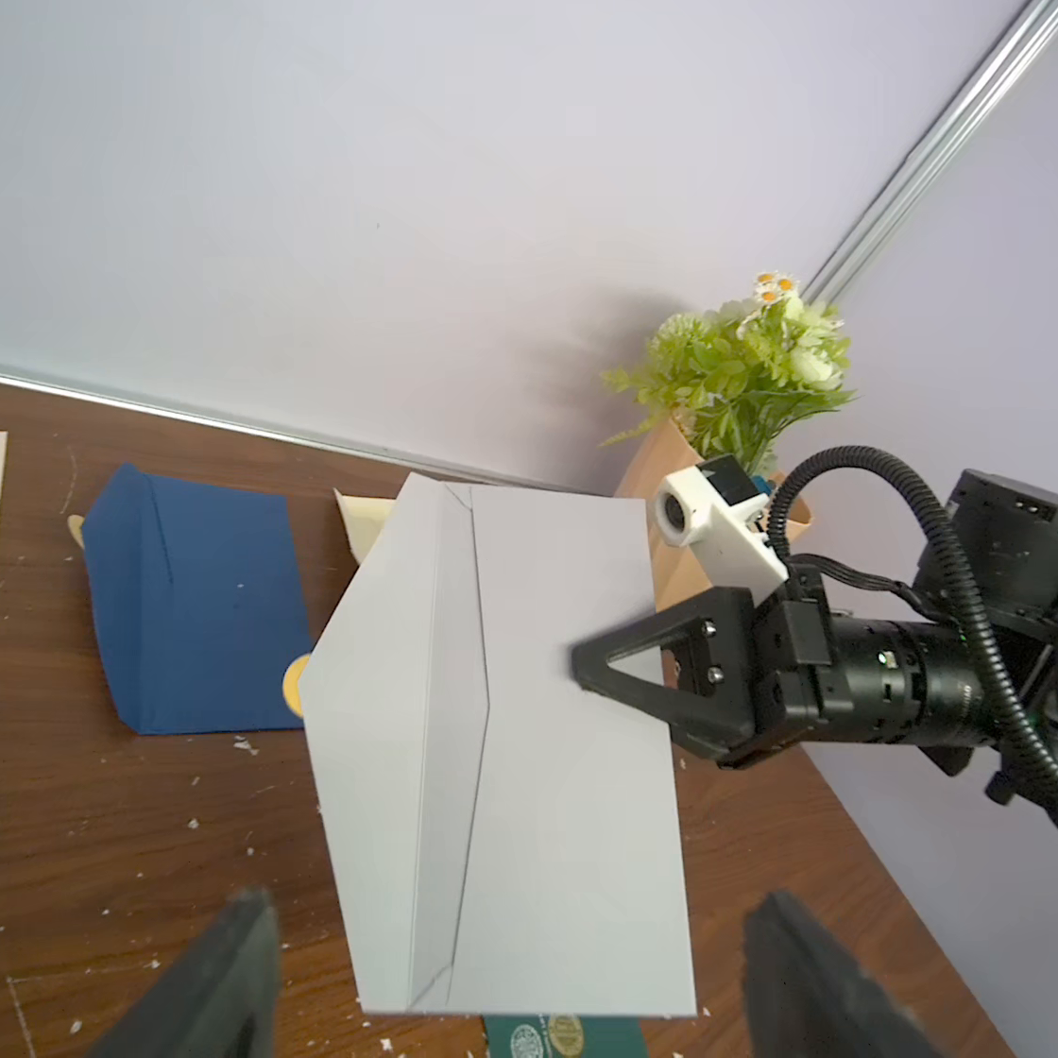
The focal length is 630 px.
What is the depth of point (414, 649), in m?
0.26
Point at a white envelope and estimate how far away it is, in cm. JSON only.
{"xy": [496, 784], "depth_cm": 26.2}
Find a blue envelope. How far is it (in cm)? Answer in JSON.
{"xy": [187, 548], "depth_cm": 46.5}
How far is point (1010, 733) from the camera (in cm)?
24.9
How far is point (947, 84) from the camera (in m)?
0.66
